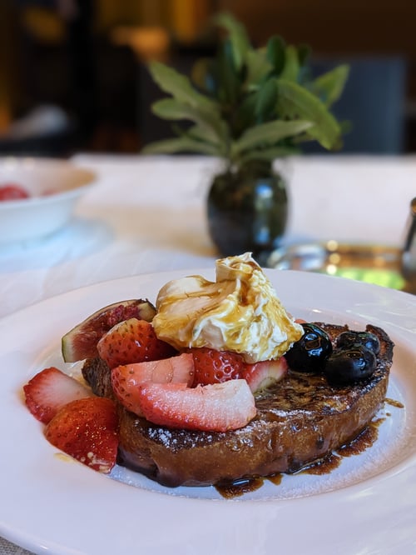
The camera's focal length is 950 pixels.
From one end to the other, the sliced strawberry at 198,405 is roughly 43mm.
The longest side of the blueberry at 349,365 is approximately 21mm.
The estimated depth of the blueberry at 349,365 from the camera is 379mm.
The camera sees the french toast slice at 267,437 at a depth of 356mm.
